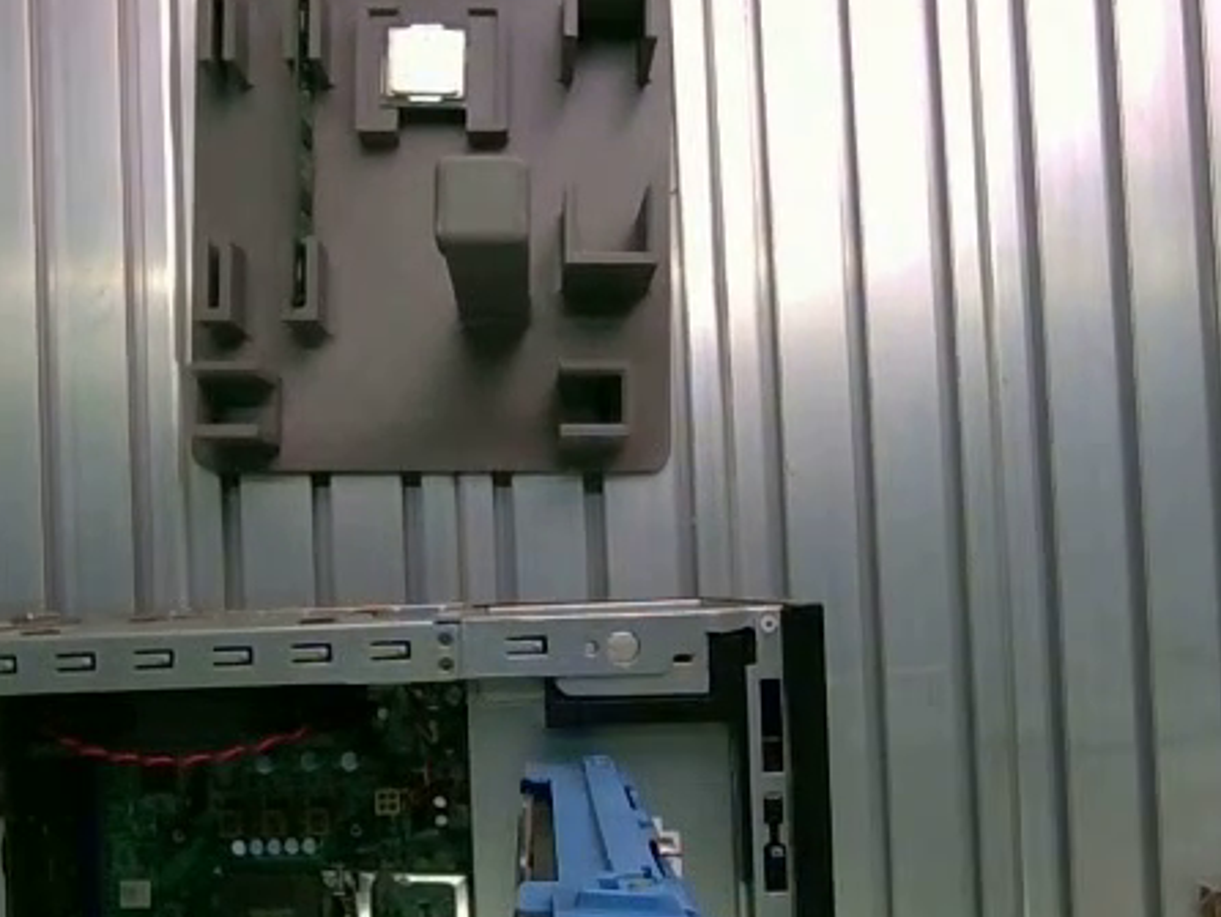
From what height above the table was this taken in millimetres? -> 473
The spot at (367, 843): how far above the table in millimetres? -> 17
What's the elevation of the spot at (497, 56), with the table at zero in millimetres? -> 17
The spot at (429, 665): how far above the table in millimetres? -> 172
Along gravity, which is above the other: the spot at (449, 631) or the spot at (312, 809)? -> spot at (449, 631)
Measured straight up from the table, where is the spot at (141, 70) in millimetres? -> 0
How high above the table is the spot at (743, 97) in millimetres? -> 0
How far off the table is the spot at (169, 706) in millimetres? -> 157
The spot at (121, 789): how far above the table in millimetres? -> 15
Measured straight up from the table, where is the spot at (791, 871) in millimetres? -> 167
